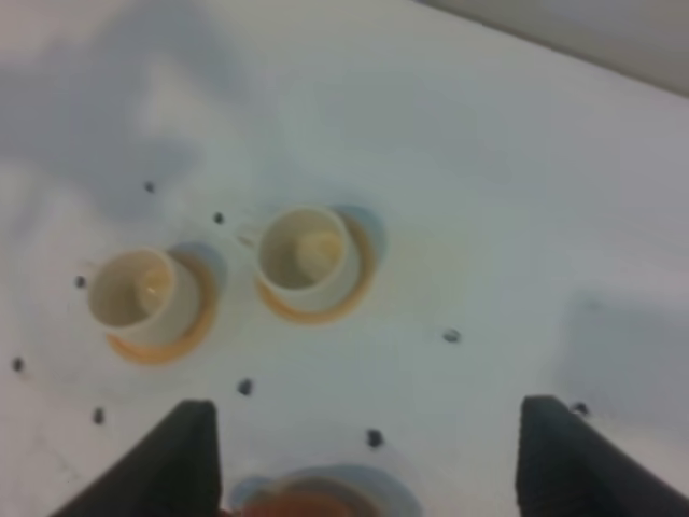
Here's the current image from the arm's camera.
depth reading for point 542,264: 0.373 metres
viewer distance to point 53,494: 0.384 metres
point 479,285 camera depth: 0.376 metres
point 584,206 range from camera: 0.379 metres
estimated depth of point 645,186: 0.375 metres
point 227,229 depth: 0.425 metres
